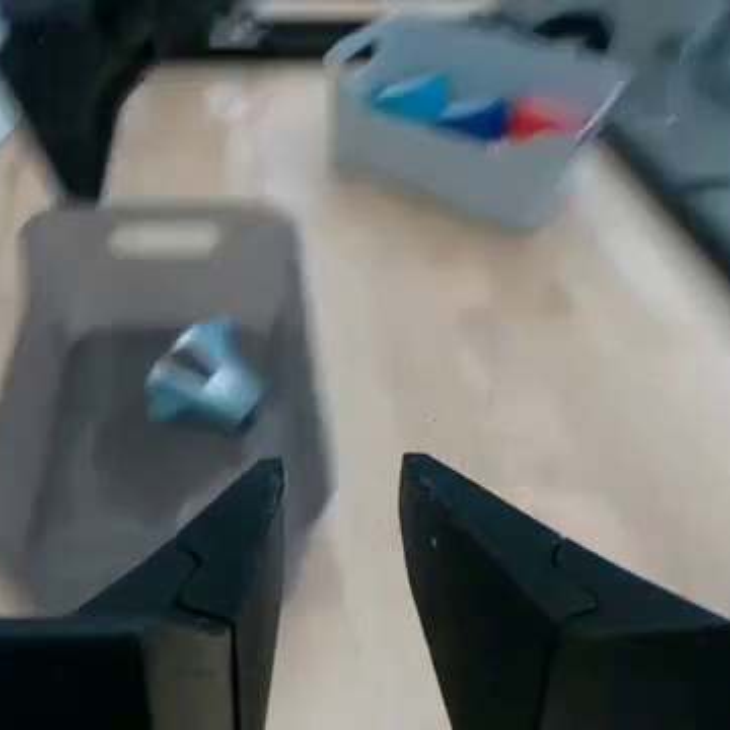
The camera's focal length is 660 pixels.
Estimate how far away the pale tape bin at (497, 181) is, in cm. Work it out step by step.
True size ≈ 17.5 cm
Opposite edges: (335, 77), (576, 149)
Size in pixels = √((576 - 335)² + (149 - 77)²) = 252 px
Depth = focal length × true size / size in pixels = 660 × 17.5 / 252 = 45.8 cm
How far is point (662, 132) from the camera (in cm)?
233.8
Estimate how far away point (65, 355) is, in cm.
37.7
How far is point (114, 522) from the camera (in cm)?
30.6
